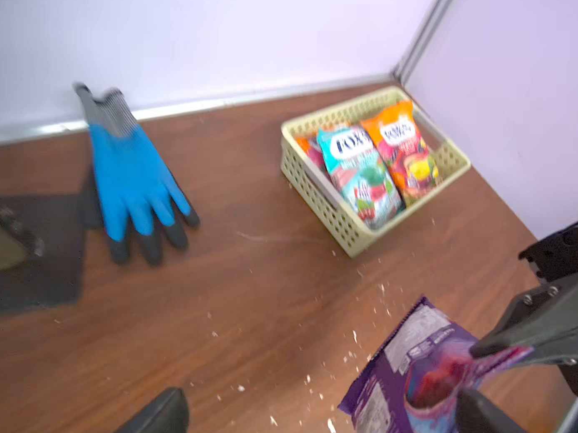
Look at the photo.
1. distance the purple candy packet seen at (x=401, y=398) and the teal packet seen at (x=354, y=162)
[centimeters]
31.2 cm
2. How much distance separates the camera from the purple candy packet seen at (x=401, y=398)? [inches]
7.1 in
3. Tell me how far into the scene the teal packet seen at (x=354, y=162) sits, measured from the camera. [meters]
0.421 m
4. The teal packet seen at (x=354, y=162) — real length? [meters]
0.156 m
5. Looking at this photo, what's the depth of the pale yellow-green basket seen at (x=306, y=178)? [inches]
16.9 in
